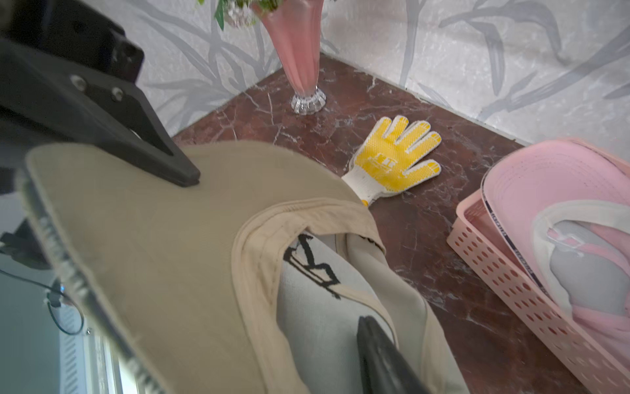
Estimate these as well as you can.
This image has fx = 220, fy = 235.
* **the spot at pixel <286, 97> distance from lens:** 24.8 in
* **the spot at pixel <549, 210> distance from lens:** 11.0 in
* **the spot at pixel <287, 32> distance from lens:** 16.4 in
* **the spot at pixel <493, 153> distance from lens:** 16.2 in
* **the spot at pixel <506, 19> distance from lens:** 14.3 in
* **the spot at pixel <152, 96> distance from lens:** 24.4 in
